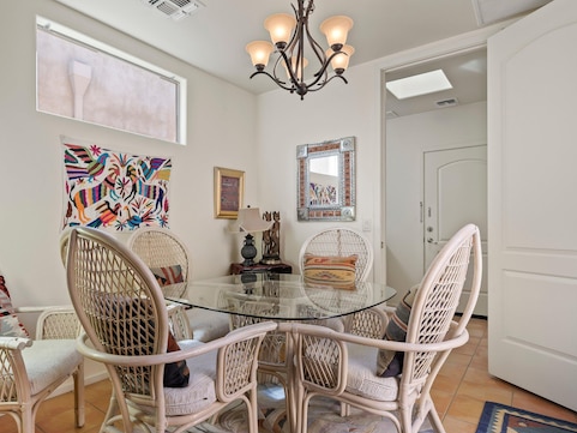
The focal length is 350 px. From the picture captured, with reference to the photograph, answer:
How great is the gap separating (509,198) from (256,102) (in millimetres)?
2674

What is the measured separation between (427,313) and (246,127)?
3.03m

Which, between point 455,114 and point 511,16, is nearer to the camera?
point 511,16

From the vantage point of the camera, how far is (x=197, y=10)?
237 centimetres

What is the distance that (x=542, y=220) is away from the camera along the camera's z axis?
7.49 ft

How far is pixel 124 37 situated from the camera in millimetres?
2646

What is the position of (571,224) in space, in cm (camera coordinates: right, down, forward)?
(162, 5, 214)

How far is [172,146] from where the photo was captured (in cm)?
303

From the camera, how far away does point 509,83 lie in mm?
2482

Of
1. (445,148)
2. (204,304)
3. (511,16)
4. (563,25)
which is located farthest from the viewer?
(445,148)

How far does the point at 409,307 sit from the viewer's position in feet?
4.46

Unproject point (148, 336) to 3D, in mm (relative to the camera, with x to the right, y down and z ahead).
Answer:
(-475, 404, 1159)

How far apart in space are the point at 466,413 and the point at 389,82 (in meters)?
2.98

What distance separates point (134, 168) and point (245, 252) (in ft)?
4.28

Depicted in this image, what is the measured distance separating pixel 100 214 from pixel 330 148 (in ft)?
7.05

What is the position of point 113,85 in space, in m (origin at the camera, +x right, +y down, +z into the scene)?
(-1.37, -1.02, 2.68)

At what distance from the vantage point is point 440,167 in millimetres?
4437

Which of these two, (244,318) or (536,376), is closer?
(244,318)

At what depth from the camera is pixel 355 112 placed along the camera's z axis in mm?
3370

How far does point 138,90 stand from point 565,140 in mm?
3005

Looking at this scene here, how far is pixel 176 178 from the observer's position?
120 inches

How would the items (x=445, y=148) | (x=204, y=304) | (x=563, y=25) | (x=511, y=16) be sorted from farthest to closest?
1. (x=445, y=148)
2. (x=511, y=16)
3. (x=563, y=25)
4. (x=204, y=304)

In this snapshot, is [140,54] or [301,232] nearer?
[140,54]
